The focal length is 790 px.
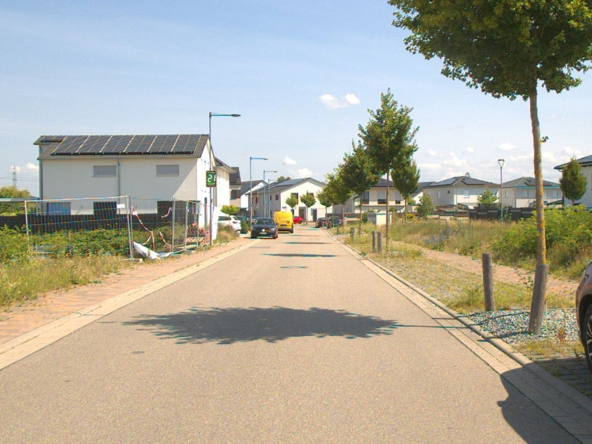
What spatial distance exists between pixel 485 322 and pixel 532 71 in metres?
3.21

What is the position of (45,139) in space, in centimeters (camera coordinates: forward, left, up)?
(6122, 1914, 599)

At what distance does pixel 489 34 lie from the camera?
33.2 feet

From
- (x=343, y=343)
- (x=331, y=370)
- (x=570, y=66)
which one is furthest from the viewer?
(x=570, y=66)

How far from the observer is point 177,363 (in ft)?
26.4

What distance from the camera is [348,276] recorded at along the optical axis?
19.8m

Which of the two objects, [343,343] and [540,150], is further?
[540,150]

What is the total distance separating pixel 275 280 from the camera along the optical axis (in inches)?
722

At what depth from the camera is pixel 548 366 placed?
7.61 meters

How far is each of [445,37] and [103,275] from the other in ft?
35.8

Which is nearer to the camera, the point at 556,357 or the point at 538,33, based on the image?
the point at 556,357

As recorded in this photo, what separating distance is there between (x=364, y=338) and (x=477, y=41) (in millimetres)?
4061

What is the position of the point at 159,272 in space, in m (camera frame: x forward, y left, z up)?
(20.51, 3.50, -1.24)

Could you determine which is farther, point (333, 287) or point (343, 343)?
point (333, 287)

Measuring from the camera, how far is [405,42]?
11197 millimetres

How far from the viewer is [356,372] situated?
296 inches

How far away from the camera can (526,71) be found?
1006 cm

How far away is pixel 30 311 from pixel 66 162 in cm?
4777

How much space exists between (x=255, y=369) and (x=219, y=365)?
0.43 metres

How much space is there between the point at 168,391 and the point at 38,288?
8016mm

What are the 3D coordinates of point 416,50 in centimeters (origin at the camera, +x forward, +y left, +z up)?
(1109, -171, 232)

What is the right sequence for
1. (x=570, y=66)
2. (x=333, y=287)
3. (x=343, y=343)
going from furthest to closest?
(x=333, y=287) > (x=570, y=66) > (x=343, y=343)

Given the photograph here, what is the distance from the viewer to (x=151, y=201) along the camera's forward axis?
188 feet
